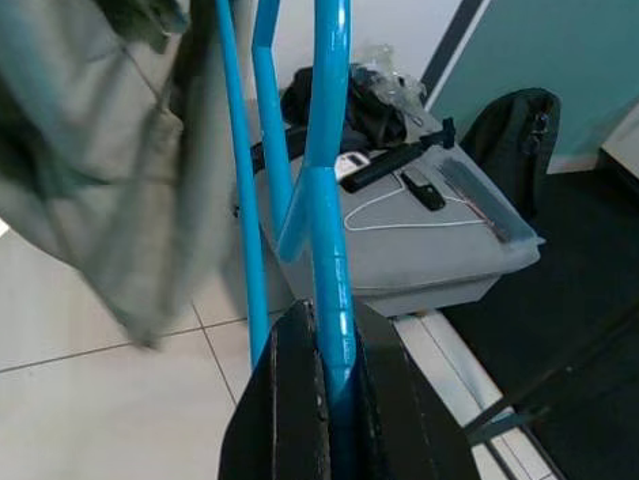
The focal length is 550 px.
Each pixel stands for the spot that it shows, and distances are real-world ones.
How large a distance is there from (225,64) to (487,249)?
935mm

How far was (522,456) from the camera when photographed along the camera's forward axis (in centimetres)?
114.5

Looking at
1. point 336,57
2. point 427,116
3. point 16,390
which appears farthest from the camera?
point 427,116

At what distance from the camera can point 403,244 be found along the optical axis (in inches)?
38.41

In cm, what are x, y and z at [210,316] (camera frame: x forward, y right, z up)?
(112.3, -22.7, -15.6)

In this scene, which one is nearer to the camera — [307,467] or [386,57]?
[307,467]

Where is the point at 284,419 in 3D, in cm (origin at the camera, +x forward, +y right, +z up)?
(7.0, -0.5, -2.3)

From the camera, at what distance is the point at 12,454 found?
0.83m

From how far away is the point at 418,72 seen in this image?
1.33 meters

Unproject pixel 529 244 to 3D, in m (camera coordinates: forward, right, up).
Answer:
(1.087, 0.400, -0.007)

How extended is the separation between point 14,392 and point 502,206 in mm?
971

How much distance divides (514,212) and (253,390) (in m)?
1.12

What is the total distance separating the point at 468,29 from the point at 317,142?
134.0 centimetres

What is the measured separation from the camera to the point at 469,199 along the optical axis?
44.16 inches

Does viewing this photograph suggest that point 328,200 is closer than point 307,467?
No

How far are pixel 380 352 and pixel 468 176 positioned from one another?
3.743 ft

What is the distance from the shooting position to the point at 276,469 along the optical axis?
6.4 centimetres

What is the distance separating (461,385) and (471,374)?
0.04 metres

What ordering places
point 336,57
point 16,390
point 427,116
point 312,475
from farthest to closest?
point 427,116 > point 16,390 > point 336,57 > point 312,475

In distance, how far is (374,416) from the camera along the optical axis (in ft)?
0.24

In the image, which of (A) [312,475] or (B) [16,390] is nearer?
(A) [312,475]

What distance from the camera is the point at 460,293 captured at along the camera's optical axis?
3.769 ft

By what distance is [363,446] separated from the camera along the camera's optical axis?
0.07m
